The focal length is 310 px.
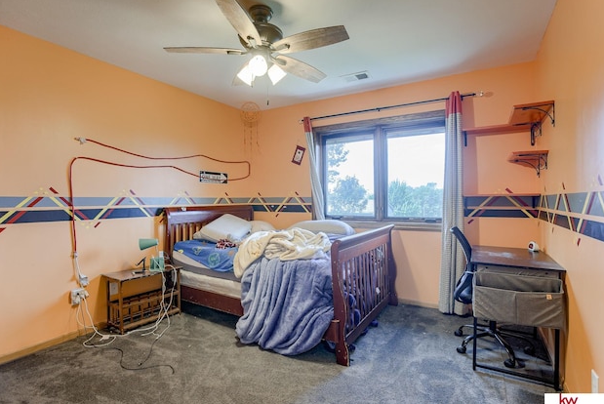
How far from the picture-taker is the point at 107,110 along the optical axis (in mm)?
3038

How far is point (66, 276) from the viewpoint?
8.97 feet

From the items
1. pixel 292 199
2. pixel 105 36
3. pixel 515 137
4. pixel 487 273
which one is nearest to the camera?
pixel 487 273

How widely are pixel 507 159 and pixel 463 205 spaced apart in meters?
0.59

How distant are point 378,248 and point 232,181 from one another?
2.33 meters

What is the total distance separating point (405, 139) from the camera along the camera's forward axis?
12.2 feet

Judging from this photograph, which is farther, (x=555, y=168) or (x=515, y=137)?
(x=515, y=137)

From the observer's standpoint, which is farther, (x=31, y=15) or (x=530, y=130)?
(x=530, y=130)

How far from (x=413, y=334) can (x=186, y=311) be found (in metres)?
2.33

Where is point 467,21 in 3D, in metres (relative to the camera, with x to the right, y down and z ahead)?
(1.26, -1.36, 2.36)

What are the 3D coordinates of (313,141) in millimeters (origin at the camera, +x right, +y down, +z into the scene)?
(156, -796, 4139)

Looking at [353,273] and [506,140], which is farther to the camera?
[506,140]

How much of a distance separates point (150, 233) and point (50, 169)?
1.10 metres

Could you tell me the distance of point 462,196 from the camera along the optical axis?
317 centimetres

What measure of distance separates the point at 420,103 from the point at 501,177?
1.15 m

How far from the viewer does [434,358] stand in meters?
2.34

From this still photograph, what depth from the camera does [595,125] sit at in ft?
4.85

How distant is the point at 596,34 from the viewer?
145 centimetres

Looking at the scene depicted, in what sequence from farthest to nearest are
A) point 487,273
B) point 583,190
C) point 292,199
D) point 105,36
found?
1. point 292,199
2. point 105,36
3. point 487,273
4. point 583,190

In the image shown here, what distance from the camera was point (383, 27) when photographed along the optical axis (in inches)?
96.0

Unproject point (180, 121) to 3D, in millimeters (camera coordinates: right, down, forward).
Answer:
(-1455, -959, 3719)

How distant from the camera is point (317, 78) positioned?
263 centimetres

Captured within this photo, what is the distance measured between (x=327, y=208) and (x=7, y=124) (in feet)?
10.7
